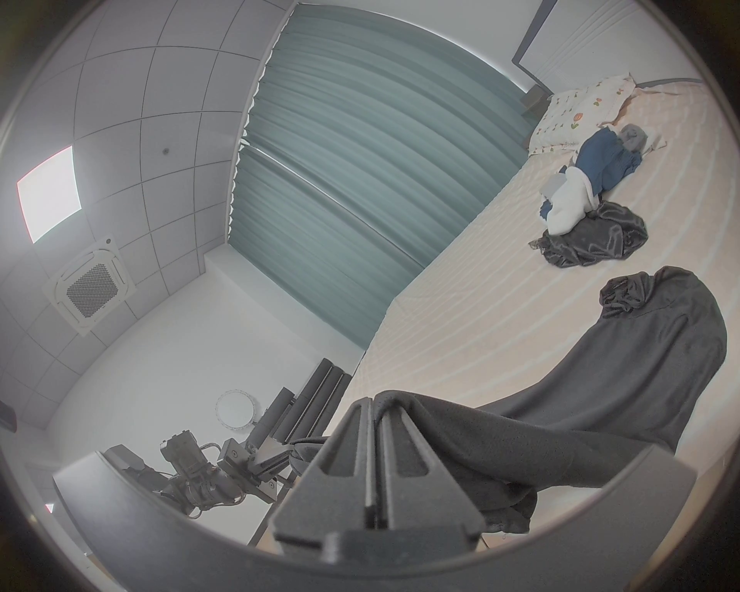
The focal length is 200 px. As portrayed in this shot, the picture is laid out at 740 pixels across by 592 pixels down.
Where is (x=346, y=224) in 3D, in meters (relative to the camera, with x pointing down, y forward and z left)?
(-0.709, 1.913, 0.227)

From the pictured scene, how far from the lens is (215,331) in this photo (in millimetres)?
2324

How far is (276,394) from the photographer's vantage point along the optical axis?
230.8 centimetres

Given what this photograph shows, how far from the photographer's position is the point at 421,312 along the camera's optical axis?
0.98 metres

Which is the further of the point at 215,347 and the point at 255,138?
the point at 215,347

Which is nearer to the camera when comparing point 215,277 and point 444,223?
point 444,223

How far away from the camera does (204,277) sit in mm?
2601

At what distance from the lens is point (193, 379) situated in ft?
6.21

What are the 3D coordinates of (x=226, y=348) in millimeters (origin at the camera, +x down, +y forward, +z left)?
(702, 2299, 1931)

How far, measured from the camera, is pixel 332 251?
2156 millimetres

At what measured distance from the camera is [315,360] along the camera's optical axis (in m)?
2.74

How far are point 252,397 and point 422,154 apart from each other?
3.17 m

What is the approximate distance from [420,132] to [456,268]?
1.15 metres

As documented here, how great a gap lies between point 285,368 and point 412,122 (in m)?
3.06

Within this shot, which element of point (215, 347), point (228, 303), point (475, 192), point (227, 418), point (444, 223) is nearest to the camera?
point (475, 192)

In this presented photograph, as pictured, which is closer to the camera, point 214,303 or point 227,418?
point 227,418

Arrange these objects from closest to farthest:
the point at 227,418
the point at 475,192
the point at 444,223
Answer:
the point at 475,192, the point at 444,223, the point at 227,418

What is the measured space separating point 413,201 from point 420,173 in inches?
9.54

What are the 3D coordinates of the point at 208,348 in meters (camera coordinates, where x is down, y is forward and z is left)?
(0.700, 2.176, 2.154)

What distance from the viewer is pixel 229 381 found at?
2114 mm

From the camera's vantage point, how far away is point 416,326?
90.9 cm

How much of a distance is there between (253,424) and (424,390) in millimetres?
2525

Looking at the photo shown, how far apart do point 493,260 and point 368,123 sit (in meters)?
1.50
